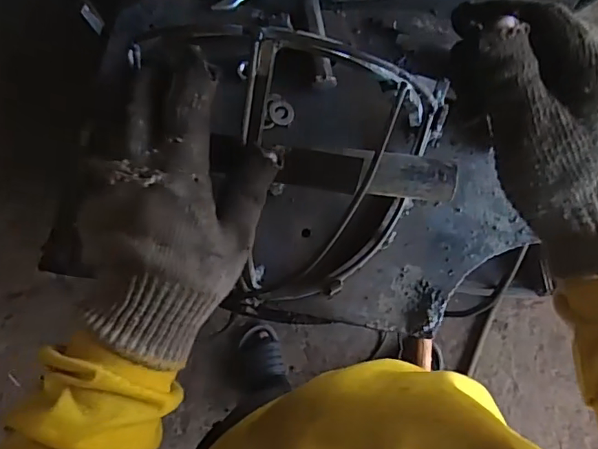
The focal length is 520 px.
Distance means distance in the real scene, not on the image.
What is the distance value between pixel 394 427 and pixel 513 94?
0.185 m

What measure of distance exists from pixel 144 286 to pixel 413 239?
0.242 metres

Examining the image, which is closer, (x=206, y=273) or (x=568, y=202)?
(x=568, y=202)

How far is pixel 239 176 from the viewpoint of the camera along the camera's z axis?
0.318m

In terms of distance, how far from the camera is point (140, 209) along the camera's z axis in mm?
282

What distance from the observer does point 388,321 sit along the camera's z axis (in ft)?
1.407

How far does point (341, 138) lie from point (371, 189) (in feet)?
0.290

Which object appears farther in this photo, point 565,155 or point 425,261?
point 425,261

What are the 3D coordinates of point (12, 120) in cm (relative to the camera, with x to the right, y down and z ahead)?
(-76.1, -27.7, 136.9)

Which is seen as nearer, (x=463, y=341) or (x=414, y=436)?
(x=414, y=436)

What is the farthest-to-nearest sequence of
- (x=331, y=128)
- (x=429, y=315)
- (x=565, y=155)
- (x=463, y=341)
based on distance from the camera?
(x=463, y=341) > (x=331, y=128) > (x=429, y=315) > (x=565, y=155)

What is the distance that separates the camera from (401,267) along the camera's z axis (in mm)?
436

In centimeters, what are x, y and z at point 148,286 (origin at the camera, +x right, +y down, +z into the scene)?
(-8.1, 3.3, 27.9)

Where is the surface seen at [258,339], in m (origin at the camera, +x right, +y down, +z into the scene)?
(-0.097, 0.275, 1.229)

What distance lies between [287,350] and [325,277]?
855mm

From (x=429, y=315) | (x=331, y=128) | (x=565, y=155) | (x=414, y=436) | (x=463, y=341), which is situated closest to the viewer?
(x=565, y=155)

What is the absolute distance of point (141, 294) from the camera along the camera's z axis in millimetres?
280

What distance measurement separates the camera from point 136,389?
10.53 inches

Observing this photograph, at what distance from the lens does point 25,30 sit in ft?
4.494

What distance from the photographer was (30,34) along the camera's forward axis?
1375 millimetres

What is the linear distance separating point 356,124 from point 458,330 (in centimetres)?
90.1

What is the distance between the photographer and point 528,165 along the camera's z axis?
243mm

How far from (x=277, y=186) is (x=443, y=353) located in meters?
0.936
